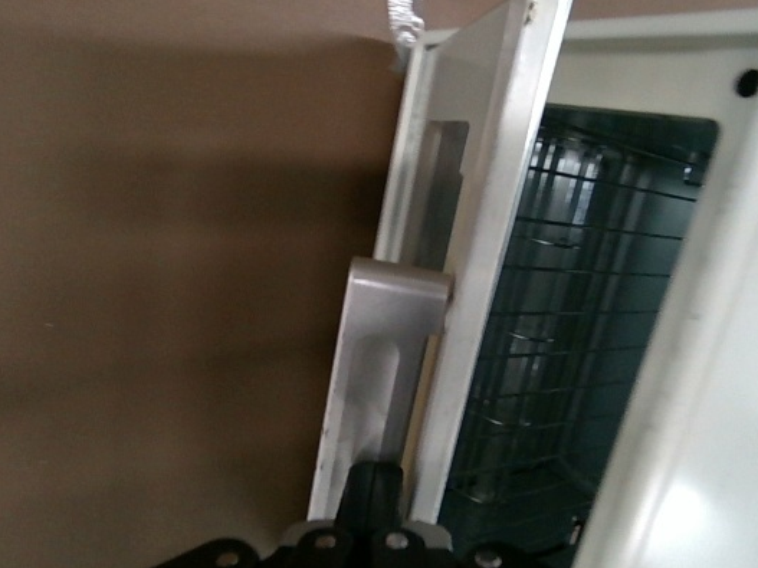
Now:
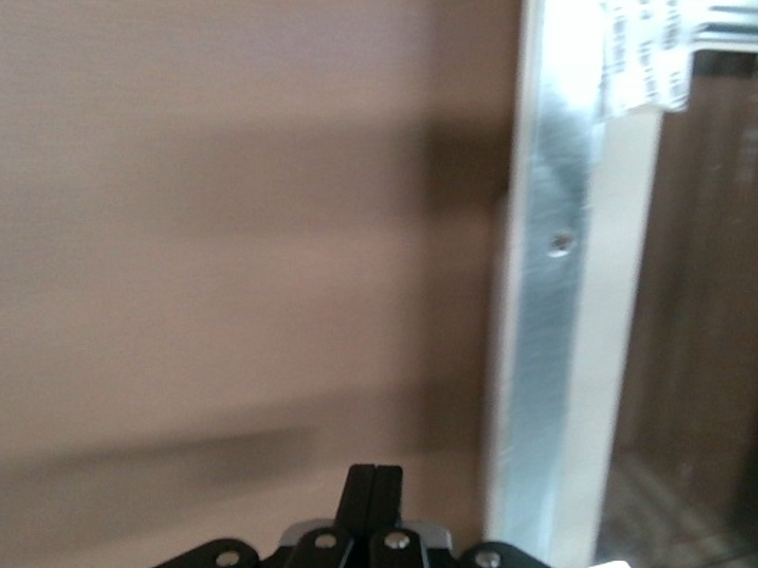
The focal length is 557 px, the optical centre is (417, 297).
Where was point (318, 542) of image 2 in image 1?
on the gripper
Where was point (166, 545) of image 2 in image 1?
out of view
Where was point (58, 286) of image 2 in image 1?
out of view
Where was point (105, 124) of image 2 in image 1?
out of view
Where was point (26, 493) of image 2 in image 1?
out of view
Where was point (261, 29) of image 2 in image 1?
out of view
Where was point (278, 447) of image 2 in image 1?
out of view
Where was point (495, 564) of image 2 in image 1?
on the gripper
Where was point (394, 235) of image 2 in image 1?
out of view
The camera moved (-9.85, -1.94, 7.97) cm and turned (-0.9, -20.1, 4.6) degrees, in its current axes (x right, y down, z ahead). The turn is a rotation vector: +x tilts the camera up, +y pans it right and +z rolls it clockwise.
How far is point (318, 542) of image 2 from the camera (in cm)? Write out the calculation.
Match in image 1: it moves with the camera, so can't triangulate
Depth ≈ 10.5 cm
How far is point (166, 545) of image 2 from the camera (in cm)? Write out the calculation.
Match in image 1: out of view, so can't triangulate
Depth ≈ 18.9 cm
